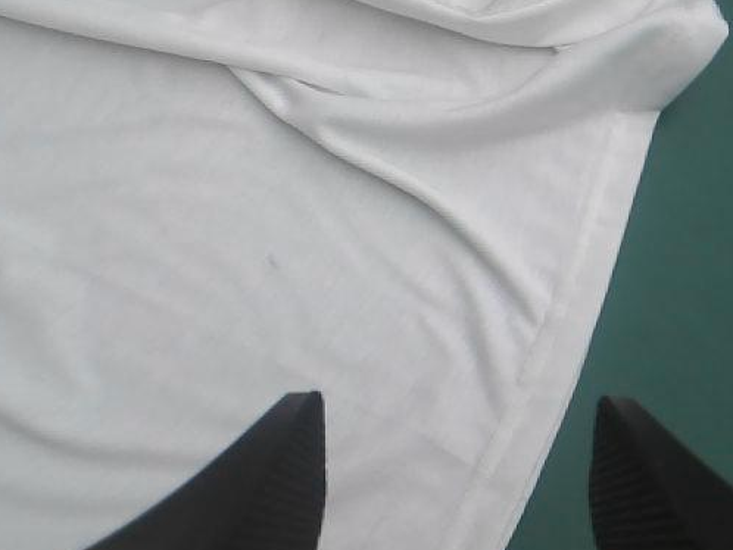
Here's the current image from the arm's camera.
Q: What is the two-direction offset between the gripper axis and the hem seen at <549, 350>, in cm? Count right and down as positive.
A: +4.1, +7.9
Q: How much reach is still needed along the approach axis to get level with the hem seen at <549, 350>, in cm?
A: 18.1
